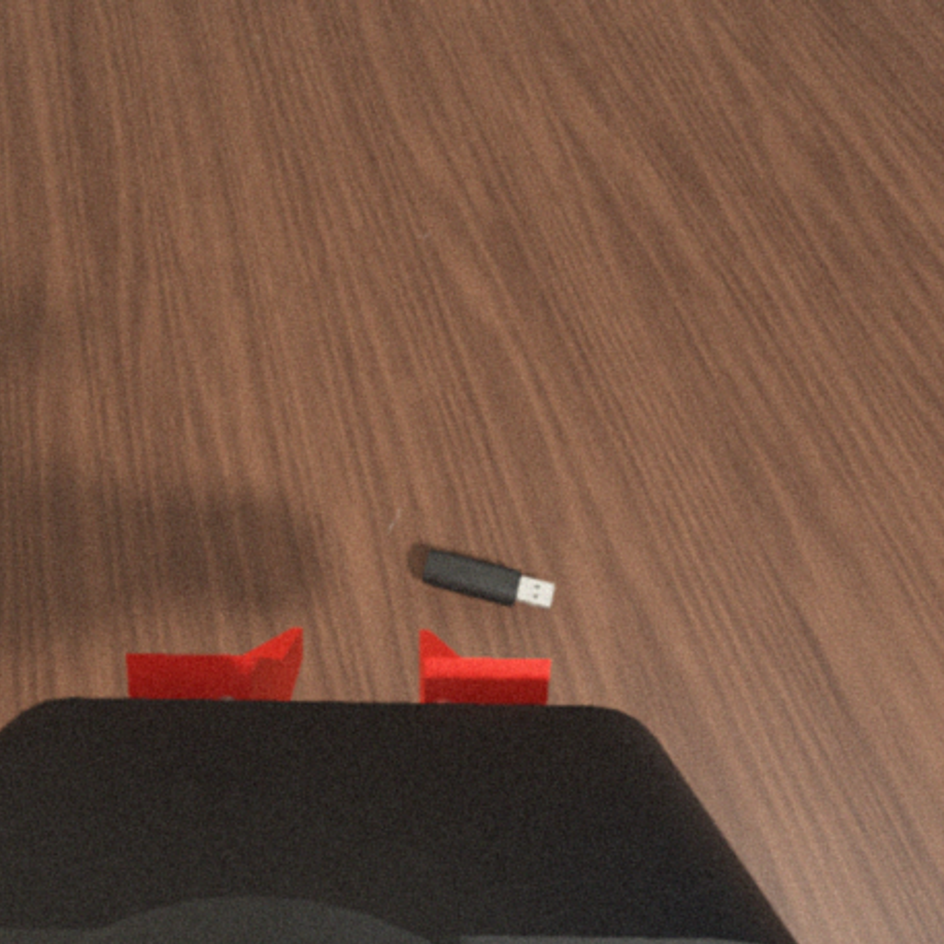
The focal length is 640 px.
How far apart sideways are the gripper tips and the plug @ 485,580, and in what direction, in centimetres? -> 3.8 cm to the right.
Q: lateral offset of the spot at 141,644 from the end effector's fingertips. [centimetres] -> 8.3 cm to the left.
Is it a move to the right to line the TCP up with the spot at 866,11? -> Yes.
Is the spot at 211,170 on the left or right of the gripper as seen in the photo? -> Left.
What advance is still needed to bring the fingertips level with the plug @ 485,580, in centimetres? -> 6.5 cm.
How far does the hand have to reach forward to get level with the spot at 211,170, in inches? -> 7.4 in.
